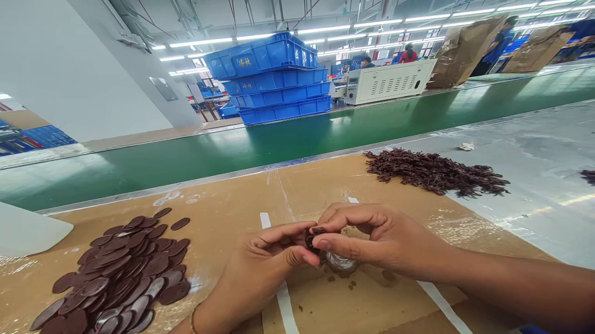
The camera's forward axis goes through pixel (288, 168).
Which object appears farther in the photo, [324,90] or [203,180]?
[324,90]

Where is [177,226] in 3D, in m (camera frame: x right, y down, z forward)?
(-0.222, 0.155, 0.292)

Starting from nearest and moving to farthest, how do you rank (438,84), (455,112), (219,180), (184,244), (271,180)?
(184,244)
(271,180)
(219,180)
(455,112)
(438,84)

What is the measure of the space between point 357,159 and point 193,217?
0.45m

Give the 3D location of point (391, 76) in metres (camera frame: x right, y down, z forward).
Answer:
(0.682, -0.801, 0.955)

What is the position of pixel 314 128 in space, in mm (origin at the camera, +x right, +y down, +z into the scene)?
(210, -422, 1164)

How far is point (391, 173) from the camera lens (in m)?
0.34

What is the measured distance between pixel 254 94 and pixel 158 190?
0.72 meters

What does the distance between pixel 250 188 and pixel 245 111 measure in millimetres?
714

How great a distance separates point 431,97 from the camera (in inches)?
45.03

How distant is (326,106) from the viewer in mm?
971

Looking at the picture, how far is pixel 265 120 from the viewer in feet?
3.01

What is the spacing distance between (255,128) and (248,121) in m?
0.22

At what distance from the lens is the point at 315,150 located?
138.8 cm

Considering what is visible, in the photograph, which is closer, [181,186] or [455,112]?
[181,186]

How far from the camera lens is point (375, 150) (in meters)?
0.45

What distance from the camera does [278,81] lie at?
68.4 cm

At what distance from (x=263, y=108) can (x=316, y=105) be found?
0.35m

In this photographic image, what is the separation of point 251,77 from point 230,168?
1040 mm

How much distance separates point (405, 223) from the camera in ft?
0.41

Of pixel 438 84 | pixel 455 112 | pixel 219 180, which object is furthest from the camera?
pixel 438 84

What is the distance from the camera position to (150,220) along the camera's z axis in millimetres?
314

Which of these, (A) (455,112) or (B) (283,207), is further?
(A) (455,112)
